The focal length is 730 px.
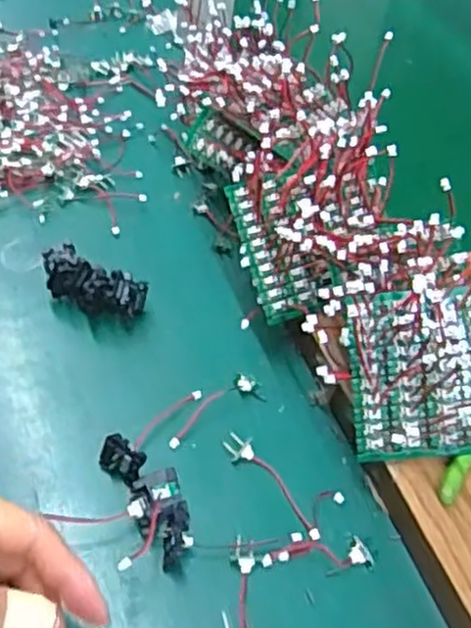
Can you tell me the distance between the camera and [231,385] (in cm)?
41.7

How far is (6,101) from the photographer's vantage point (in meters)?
0.542

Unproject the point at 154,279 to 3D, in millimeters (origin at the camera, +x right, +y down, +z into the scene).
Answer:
(-52, -22, 464)

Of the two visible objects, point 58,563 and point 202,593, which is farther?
point 202,593

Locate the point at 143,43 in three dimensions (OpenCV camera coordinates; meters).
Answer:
(-0.081, -0.239, 0.627)

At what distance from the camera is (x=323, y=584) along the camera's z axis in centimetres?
35.9

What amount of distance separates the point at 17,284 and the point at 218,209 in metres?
0.148

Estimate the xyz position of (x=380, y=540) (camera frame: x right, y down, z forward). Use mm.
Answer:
(71, 111, 373)

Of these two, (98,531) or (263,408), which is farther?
(263,408)

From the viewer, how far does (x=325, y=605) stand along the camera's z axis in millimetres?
355

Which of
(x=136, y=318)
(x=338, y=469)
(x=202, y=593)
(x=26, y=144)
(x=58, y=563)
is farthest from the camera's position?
(x=26, y=144)

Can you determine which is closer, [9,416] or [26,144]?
[9,416]

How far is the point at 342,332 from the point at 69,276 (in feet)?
0.557

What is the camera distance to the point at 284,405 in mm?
415

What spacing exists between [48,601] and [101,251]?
0.242 meters

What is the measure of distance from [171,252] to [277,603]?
0.225 m

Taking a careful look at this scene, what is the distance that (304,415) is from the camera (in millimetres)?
414

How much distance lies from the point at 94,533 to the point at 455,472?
17.7cm

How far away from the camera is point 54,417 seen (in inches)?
15.70

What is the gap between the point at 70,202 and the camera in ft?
1.637

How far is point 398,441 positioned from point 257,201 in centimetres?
14.8

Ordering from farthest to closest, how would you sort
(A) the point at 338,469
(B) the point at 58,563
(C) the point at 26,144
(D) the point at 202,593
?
(C) the point at 26,144
(A) the point at 338,469
(D) the point at 202,593
(B) the point at 58,563

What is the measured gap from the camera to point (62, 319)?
1.437 ft
